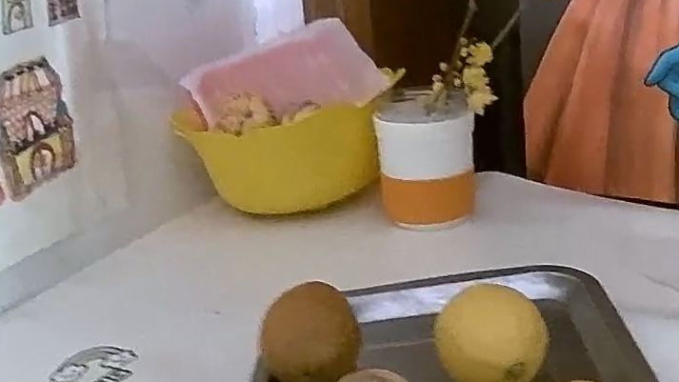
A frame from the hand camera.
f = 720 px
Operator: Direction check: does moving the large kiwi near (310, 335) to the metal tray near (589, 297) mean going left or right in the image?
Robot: right
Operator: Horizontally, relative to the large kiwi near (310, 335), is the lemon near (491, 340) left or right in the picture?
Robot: right
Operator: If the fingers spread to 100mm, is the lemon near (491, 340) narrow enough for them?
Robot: Yes
